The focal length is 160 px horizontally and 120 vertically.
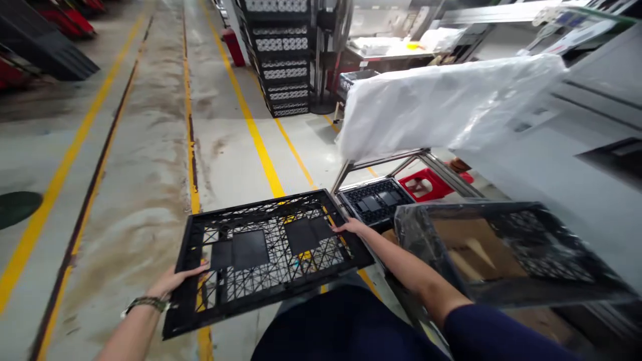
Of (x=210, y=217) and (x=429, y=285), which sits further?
(x=210, y=217)

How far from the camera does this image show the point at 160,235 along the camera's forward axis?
123.1 cm

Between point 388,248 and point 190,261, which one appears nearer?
point 388,248

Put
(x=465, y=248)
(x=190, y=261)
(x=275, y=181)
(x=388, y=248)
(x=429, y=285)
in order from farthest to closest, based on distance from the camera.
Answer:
(x=275, y=181) → (x=465, y=248) → (x=190, y=261) → (x=388, y=248) → (x=429, y=285)

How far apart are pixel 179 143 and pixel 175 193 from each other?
2.598ft

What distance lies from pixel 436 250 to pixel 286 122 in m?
2.15

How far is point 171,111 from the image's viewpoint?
1926 mm

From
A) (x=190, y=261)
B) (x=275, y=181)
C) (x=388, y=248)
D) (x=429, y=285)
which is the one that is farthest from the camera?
(x=275, y=181)

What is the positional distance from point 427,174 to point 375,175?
513 millimetres

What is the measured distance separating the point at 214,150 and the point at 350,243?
1.89 m

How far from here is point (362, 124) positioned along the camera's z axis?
0.51 meters

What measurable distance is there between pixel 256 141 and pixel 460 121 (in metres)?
1.75

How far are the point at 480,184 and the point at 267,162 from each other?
1.97 m

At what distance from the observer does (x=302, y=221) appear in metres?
0.62

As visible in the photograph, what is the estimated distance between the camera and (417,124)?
61.7 centimetres

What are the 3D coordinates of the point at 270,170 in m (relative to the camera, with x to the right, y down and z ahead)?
(-0.494, -0.147, 1.600)

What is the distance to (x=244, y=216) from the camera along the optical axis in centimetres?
62.6

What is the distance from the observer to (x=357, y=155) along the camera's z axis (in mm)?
707

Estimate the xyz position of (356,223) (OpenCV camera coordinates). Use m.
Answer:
(0.127, 0.185, 0.526)

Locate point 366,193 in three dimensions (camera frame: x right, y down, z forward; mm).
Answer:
(388, 127, 1276)

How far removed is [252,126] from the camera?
1.90m

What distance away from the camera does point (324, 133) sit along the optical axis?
2010 millimetres

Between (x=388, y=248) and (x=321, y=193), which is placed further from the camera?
(x=321, y=193)
